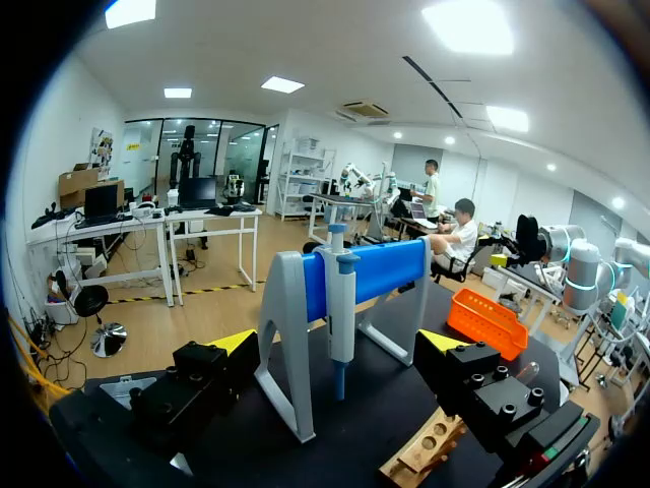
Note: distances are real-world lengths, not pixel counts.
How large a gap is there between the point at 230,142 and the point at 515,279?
606.4 centimetres

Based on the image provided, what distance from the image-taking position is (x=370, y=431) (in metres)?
0.262

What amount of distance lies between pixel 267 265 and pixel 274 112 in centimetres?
419.2

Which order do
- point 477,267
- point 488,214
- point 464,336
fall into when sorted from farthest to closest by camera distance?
point 488,214, point 477,267, point 464,336

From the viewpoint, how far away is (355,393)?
338 millimetres

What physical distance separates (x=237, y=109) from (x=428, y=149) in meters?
5.181

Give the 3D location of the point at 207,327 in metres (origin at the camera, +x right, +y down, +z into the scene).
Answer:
(-0.934, 0.536, 1.315)

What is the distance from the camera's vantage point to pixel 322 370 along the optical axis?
38.1 cm

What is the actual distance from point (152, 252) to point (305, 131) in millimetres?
3936

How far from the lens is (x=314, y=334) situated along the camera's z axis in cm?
47.4

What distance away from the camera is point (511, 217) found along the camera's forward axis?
3.666 meters

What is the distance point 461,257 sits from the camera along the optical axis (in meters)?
2.132

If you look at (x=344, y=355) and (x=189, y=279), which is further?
(x=189, y=279)

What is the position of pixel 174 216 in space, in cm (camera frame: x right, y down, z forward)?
(-116.5, -27.9, 122.4)

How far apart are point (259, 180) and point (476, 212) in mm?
5646

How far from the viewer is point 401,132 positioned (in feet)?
14.519

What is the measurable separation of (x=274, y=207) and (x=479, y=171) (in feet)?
16.745

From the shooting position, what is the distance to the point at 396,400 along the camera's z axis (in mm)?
329

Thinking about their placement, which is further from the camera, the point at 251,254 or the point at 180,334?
the point at 251,254

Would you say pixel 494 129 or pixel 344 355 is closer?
pixel 344 355

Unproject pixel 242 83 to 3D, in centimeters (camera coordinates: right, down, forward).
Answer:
(-161.9, -296.6, 260.3)

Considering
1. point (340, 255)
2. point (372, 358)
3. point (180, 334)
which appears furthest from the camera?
point (180, 334)

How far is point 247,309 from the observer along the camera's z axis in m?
1.628
